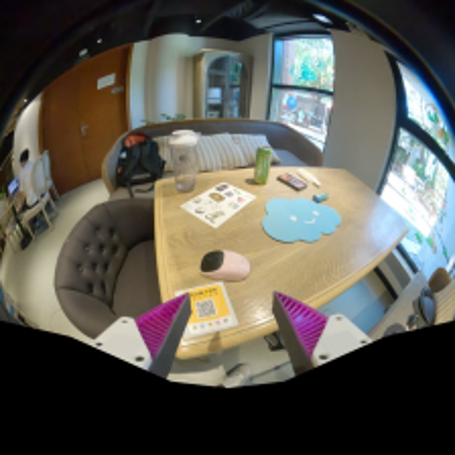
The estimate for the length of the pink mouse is 4 inches.
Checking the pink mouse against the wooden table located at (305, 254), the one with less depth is the pink mouse.
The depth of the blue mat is 20 inches.
